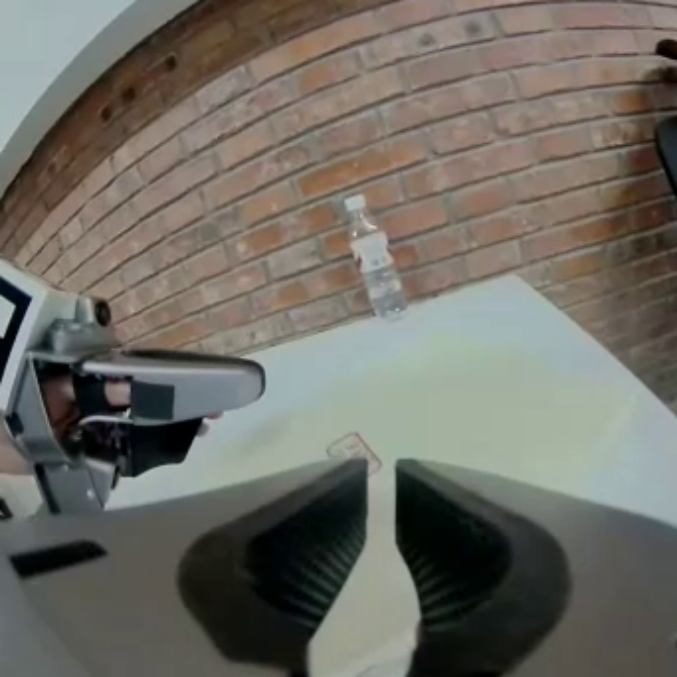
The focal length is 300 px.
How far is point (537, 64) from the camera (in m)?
0.395
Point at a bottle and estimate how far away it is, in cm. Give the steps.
Location: (371, 246)
Edge pixels: (354, 196), (393, 318)
Apparent size = sqrt((393 - 354)**2 + (318 - 196)**2) = 128 px
True size ~ 22.1 cm
Distance from the camera = focal length * true size / apparent size = 300 * 22.1 / 128 = 51.8 cm
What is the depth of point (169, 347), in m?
0.654
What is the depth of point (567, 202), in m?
0.487
